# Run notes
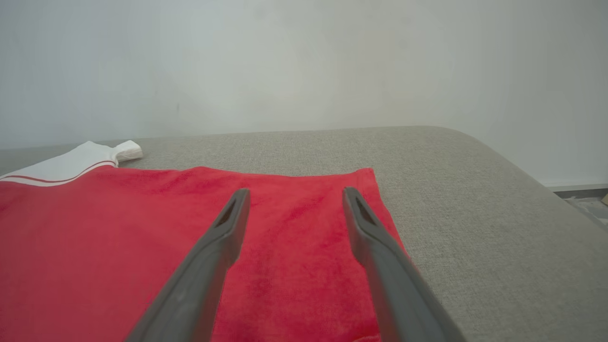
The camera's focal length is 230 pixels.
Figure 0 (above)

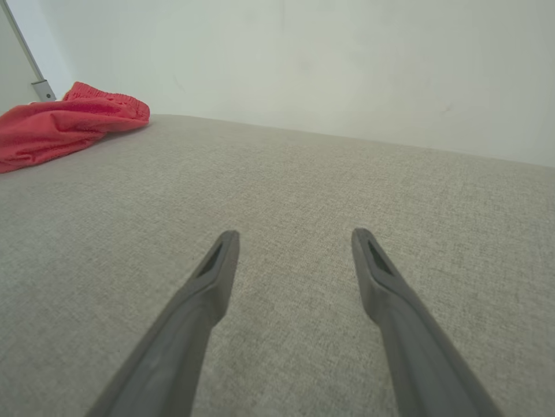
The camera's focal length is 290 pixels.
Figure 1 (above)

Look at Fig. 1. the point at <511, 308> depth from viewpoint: 4.1 inches
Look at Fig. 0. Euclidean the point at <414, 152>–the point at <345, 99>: 9.4 inches
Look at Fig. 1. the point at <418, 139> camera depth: 16.4 inches
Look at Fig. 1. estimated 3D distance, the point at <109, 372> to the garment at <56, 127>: 12.9 inches
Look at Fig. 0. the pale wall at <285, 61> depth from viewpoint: 17.5 inches
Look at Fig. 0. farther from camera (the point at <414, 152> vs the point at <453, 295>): the point at <414, 152>
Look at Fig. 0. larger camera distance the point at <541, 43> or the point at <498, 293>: the point at <541, 43>
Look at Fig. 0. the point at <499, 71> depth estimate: 17.7 inches
